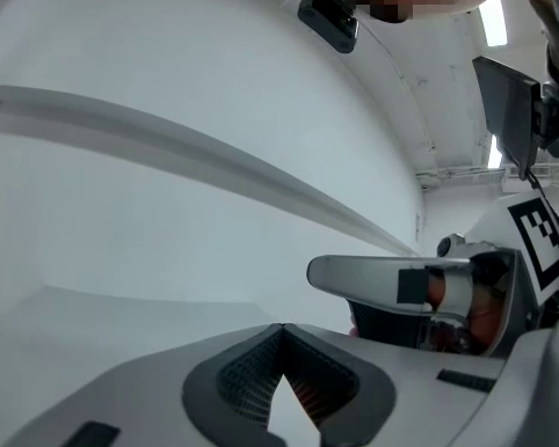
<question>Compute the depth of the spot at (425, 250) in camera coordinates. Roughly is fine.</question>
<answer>10 ft</answer>
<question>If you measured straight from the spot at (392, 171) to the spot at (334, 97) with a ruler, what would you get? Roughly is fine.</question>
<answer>4 ft</answer>
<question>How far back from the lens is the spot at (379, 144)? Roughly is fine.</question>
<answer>6 ft</answer>
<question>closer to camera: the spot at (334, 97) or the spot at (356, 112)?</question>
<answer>the spot at (334, 97)</answer>
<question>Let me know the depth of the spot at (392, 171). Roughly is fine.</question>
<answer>7 ft</answer>
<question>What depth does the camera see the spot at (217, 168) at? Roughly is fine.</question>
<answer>3 ft</answer>
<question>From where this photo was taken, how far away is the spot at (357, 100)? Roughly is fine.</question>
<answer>5 ft</answer>
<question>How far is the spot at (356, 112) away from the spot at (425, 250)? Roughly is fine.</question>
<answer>11 ft</answer>
